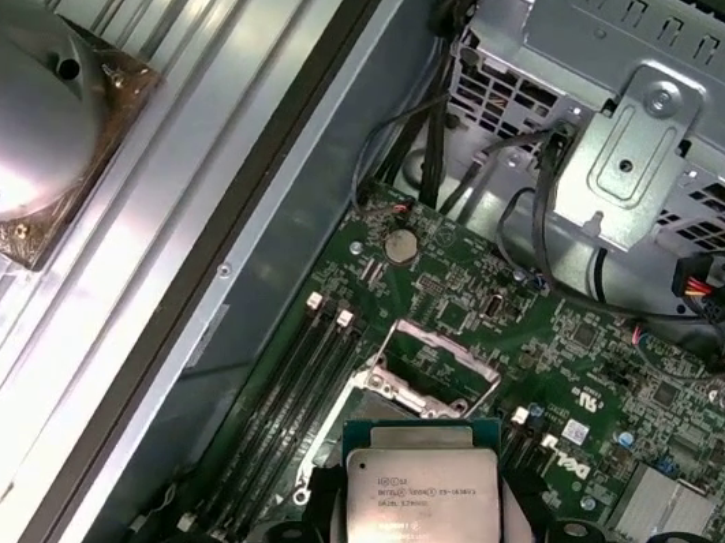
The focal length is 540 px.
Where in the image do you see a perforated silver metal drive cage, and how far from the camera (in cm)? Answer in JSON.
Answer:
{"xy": [676, 107], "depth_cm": 24.6}

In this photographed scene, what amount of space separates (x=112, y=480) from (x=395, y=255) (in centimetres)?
19.4

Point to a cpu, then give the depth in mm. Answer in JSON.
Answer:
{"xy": [419, 517], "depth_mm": 144}

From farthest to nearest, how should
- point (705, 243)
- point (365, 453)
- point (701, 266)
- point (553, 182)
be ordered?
point (705, 243)
point (701, 266)
point (553, 182)
point (365, 453)

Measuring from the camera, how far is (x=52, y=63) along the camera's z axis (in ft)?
1.12

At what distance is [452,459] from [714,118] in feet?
0.69

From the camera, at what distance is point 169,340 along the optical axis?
184mm

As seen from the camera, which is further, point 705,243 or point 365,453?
point 705,243

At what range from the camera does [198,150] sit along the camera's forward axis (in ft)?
1.20

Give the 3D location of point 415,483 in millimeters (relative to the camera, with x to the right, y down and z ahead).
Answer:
(15, 58, 145)

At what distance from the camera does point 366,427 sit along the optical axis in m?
0.15

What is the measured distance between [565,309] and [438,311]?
0.08m

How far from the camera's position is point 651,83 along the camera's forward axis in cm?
24.7

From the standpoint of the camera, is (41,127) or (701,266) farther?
(41,127)

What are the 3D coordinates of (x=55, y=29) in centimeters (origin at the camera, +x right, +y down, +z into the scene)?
(-19.4, -15.3, 34.9)

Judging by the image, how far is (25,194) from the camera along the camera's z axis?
345 mm

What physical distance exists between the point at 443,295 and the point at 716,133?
0.16m

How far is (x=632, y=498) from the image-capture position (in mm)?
298

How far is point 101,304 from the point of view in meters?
0.36
